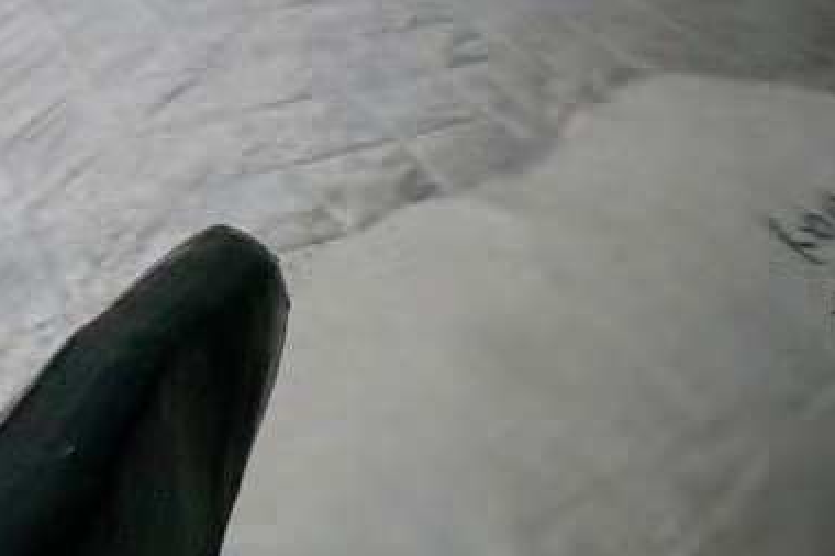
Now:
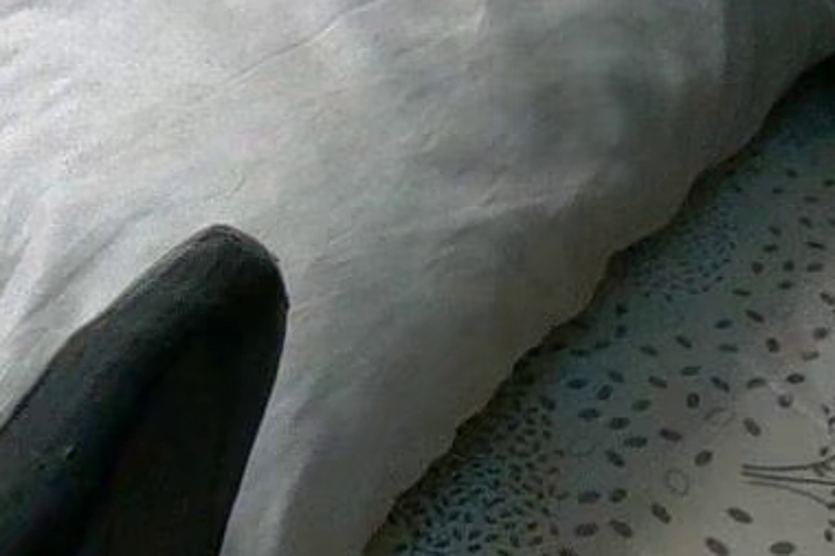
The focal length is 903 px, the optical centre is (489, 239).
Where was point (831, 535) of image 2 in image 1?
out of view
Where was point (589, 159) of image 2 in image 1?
out of view
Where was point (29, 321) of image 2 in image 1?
out of view
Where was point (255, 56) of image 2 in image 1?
out of view
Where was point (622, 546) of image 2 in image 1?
out of view
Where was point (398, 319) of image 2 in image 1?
out of view
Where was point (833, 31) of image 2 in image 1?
out of view
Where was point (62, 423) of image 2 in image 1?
on the gripper
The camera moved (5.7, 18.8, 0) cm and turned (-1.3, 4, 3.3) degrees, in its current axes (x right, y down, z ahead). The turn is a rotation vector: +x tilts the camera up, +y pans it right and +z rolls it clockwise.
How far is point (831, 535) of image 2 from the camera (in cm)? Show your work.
Same point in image 1: out of view, so can't triangulate
Depth ≈ 31.4 cm
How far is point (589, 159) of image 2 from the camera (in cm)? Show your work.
Same point in image 1: out of view, so can't triangulate
Depth ≈ 29.5 cm
